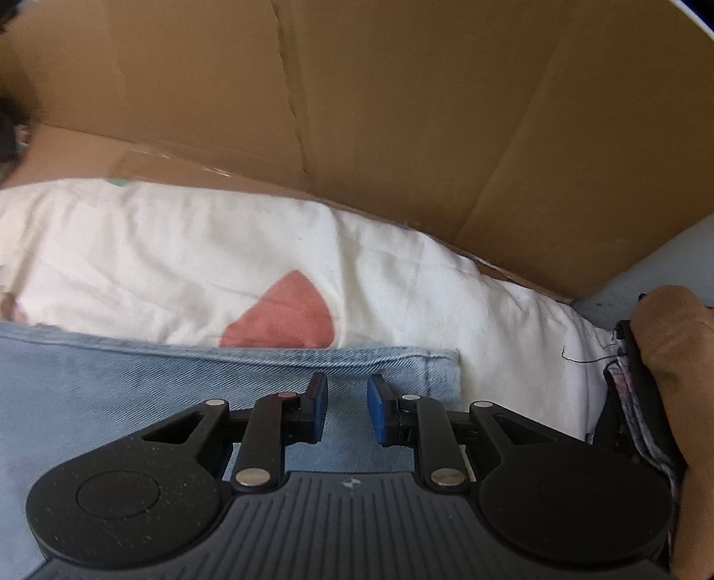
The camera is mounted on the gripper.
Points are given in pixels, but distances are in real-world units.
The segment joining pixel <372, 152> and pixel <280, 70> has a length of 0.07 m.
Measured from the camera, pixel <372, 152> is 0.18 m away.
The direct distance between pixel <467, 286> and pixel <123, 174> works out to 0.34 m.
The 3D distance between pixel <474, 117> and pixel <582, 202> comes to 0.07 m.
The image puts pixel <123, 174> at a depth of 0.27 m.
